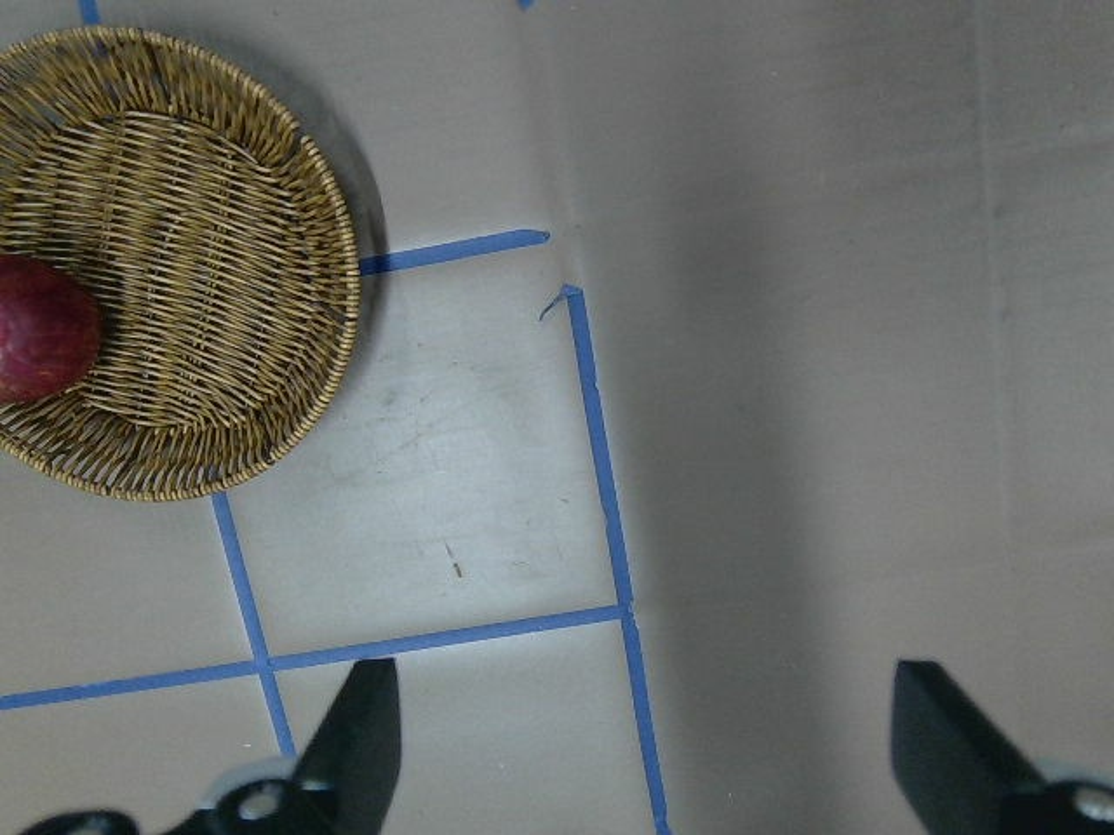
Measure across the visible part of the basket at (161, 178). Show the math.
True size ≈ 24.1 cm
Opposite edges: (180, 40), (180, 498)
Size in pixels = 498 - 40 = 458 px
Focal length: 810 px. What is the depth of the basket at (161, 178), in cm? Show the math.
Depth = focal length × true size / size in pixels = 810 × 24.1 / 458 = 42.6 cm
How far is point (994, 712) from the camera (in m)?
0.52
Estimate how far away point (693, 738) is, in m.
0.52
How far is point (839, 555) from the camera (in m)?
0.50
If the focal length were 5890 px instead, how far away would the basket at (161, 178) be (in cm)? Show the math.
Depth = focal length × true size / size in pixels = 5890 × 24.1 / 458 = 309.9 cm
